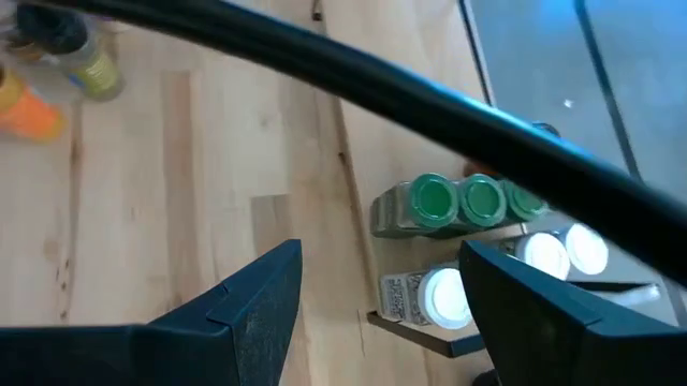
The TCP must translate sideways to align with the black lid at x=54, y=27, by 10.0 inches to the left.
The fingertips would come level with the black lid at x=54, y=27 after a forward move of 8.5 inches.
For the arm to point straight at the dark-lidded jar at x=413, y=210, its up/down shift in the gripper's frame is 2.1 inches down.
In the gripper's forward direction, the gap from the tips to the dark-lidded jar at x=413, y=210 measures 6.2 inches.
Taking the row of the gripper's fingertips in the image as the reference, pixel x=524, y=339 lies below it.
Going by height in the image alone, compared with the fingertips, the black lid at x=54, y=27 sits higher.
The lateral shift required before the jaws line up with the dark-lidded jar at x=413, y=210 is 1.6 inches to the right.
